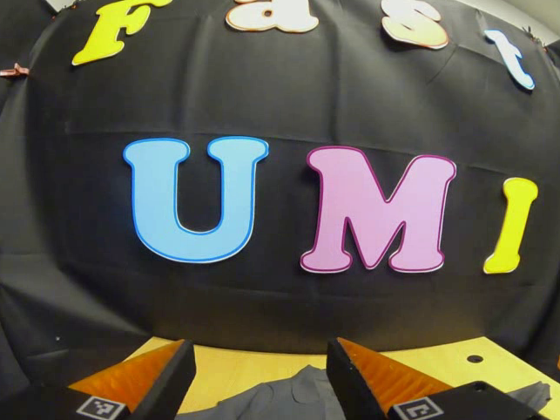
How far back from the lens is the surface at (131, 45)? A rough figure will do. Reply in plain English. It's about 54 cm away.
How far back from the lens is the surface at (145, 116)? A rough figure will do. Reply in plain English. It's about 57 cm away.
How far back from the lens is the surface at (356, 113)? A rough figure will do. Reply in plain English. It's about 58 cm away.
